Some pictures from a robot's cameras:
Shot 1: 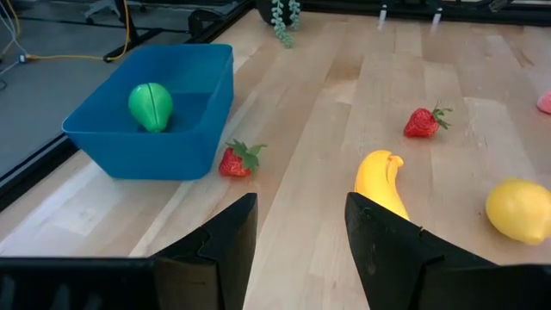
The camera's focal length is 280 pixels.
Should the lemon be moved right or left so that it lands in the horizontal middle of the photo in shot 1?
Left
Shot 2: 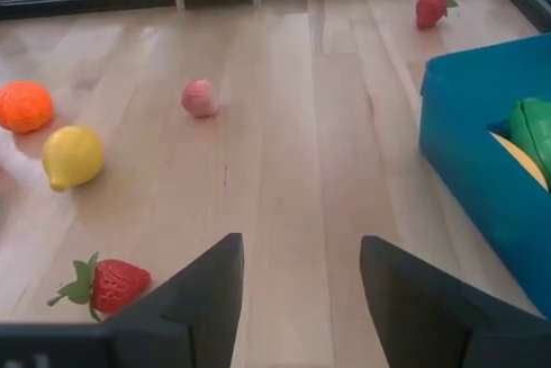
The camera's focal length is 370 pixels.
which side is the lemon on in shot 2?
Left
